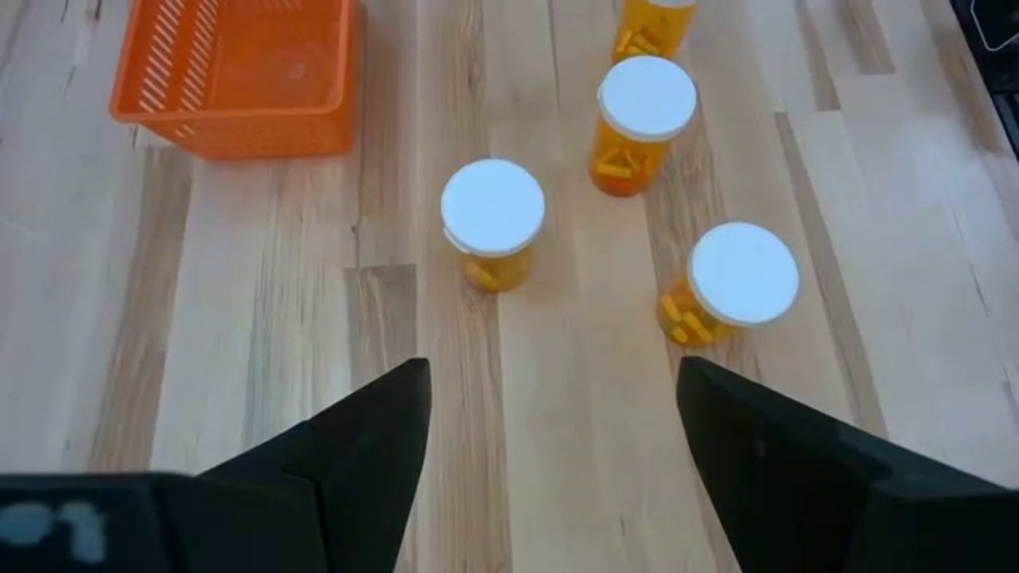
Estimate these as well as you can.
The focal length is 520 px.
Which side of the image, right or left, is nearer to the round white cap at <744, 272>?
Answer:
Right.
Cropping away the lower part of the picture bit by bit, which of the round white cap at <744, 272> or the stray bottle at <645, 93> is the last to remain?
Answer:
The stray bottle.
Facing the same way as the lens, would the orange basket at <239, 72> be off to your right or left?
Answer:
Left.
